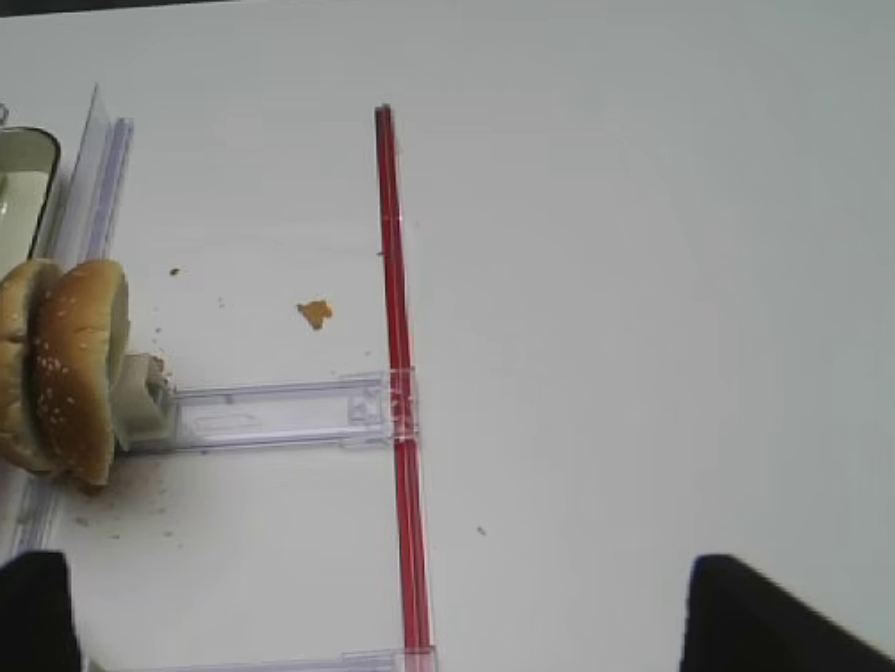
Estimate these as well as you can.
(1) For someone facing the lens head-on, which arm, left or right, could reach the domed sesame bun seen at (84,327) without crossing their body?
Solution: right
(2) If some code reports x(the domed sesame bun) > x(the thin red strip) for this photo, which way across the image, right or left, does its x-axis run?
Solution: left
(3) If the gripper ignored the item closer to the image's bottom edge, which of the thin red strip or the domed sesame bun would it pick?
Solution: the domed sesame bun
